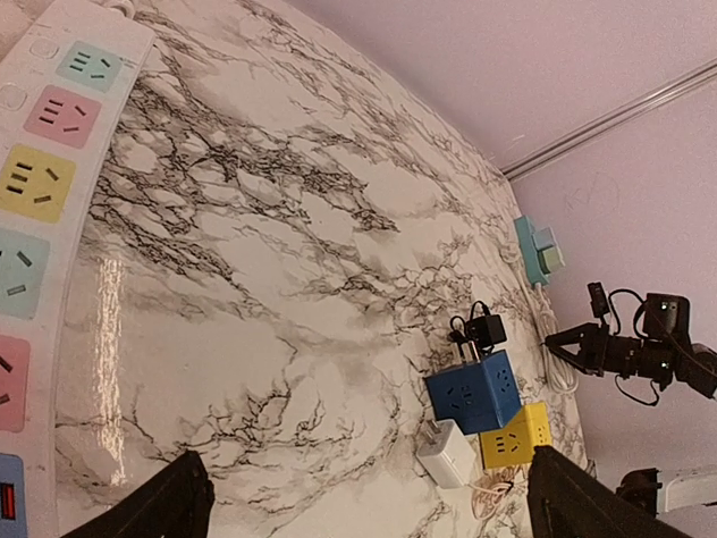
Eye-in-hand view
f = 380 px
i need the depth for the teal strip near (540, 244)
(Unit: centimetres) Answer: 72.1
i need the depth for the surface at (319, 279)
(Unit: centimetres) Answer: 27.6
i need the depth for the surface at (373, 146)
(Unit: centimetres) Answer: 41.9
